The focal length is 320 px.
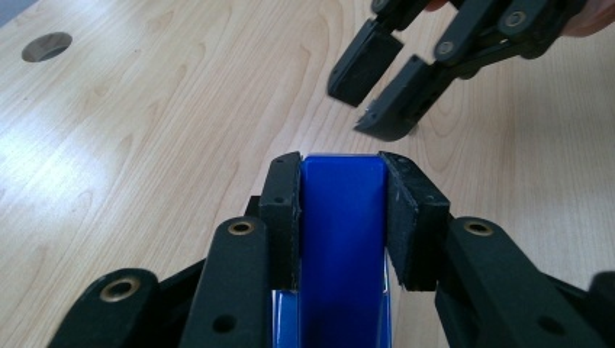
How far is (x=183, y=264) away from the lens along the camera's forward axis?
181mm

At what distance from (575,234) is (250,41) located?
283 mm

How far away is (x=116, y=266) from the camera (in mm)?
184

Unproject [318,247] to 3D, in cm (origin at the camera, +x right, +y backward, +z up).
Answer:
(0.3, -8.3, -1.9)

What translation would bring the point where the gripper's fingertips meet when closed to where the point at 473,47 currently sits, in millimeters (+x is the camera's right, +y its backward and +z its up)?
(51, 0, 54)

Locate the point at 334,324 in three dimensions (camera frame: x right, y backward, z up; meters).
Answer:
(0.007, -0.086, -0.041)

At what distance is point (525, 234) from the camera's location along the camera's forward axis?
17.5 cm

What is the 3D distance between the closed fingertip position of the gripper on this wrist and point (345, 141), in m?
0.112

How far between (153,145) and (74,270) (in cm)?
9.5

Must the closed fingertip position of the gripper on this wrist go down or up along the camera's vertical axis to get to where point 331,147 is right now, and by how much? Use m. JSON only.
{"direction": "up", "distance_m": 0.026}

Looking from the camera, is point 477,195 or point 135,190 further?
point 135,190

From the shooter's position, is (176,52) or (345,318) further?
(176,52)

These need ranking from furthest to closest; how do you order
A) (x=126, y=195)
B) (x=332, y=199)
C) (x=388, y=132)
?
(x=126, y=195) → (x=388, y=132) → (x=332, y=199)

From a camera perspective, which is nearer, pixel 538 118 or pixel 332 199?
pixel 332 199

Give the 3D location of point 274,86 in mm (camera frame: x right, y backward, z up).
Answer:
(-27, -257, 72)

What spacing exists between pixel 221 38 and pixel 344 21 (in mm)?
119

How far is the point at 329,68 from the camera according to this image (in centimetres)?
26.4

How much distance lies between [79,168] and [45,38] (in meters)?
0.205

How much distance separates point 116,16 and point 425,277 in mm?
406

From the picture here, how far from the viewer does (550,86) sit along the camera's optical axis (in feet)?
0.764

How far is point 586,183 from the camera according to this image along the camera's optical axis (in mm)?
188

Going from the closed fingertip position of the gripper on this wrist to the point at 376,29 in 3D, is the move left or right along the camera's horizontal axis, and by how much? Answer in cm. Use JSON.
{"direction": "right", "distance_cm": 2.2}

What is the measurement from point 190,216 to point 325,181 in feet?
0.470

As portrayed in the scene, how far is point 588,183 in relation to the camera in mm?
188

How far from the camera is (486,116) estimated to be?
223 mm

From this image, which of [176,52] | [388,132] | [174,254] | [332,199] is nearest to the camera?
[332,199]

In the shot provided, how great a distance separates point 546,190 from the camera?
0.616 ft
